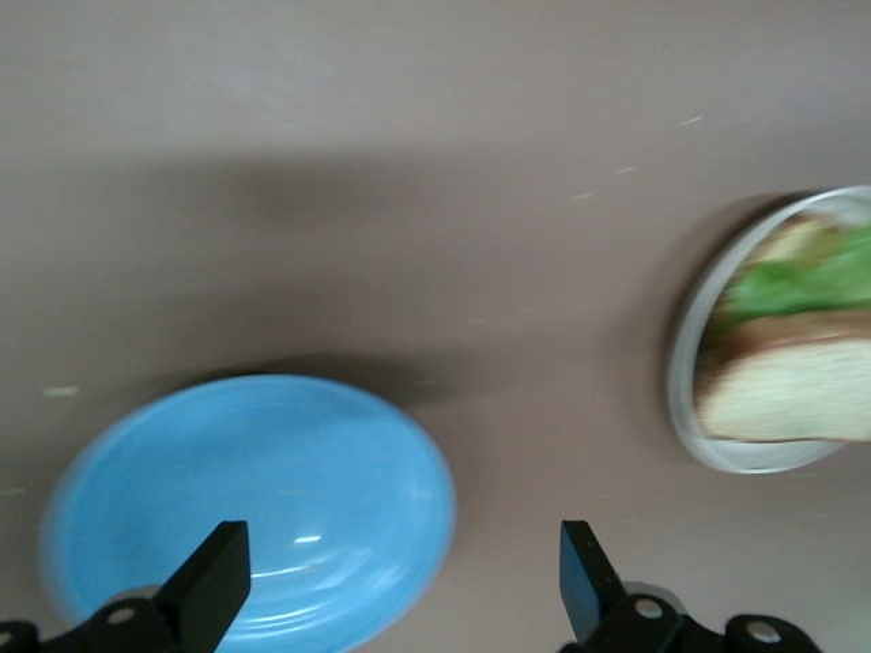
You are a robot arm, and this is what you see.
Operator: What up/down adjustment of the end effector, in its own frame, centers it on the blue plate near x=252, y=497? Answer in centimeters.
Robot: 4.2 down
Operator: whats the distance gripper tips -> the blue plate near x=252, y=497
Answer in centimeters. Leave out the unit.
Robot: 16.6
